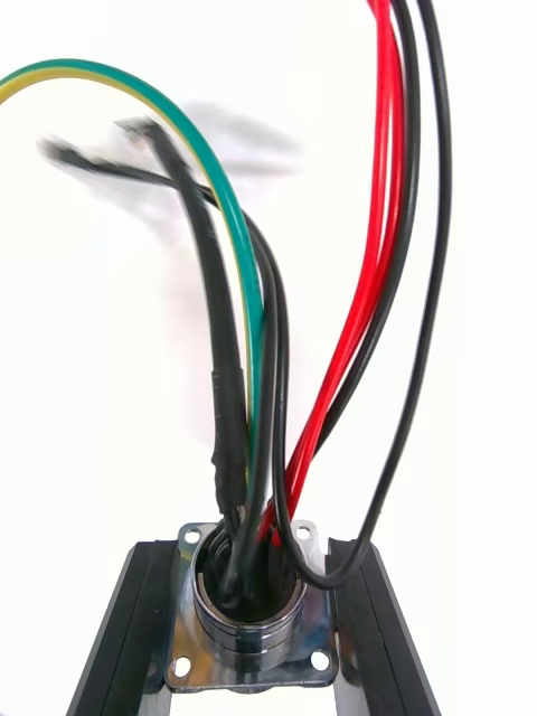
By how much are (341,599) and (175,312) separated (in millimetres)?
113

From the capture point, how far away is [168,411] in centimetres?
17.7

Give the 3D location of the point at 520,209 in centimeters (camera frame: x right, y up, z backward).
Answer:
(7.5, 4.3, -12.7)

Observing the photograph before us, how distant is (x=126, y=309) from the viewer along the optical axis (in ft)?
0.560

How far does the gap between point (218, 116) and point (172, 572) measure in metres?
0.136

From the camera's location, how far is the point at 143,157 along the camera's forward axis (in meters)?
0.153

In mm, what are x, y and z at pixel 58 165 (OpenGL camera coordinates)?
(-77, 72, -163)

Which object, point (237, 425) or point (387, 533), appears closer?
point (237, 425)

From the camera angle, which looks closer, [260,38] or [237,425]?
[237,425]

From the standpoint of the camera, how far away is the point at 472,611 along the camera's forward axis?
164mm

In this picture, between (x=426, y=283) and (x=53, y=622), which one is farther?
(x=53, y=622)

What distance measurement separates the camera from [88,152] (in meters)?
0.158

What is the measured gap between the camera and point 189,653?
0.274 feet

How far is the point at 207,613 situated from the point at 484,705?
0.518 feet

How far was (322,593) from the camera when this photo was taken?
3.65 inches

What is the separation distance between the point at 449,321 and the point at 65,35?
0.533 feet

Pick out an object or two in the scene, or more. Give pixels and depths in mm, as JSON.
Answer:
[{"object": "round metal socket", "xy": [248, 633], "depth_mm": 83}]

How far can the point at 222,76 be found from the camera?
14.0cm
